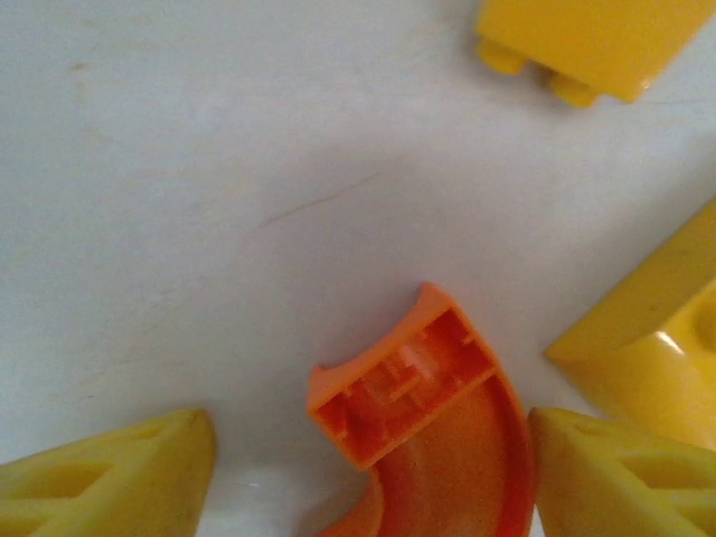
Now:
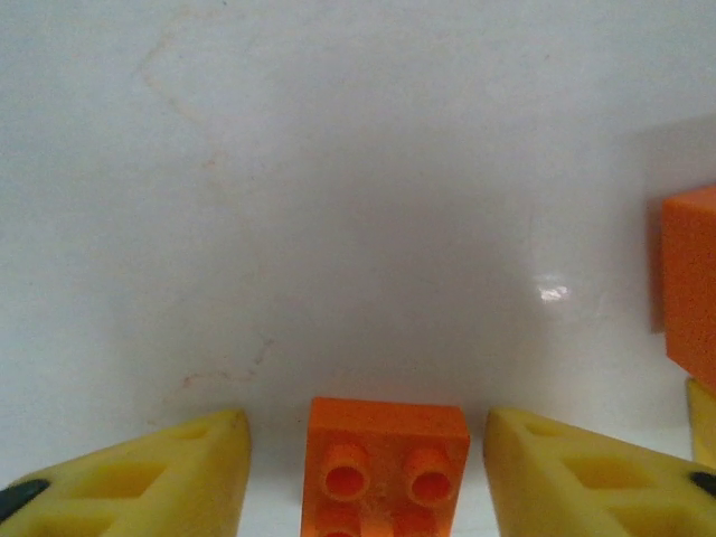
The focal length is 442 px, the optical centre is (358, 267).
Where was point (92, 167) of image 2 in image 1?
out of view
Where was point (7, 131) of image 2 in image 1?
out of view
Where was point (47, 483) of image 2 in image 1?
on the gripper
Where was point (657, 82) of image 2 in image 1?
out of view
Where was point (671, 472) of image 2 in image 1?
on the gripper
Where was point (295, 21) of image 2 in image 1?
out of view
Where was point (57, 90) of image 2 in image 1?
out of view
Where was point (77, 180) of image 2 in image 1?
out of view
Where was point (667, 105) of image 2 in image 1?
out of view
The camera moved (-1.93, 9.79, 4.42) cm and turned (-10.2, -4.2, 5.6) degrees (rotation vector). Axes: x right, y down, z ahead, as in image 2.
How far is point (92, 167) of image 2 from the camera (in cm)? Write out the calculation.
In image 1: out of view, so can't triangulate
Depth ≈ 7.6 cm
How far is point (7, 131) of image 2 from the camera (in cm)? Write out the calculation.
In image 1: out of view, so can't triangulate
Depth ≈ 7.4 cm
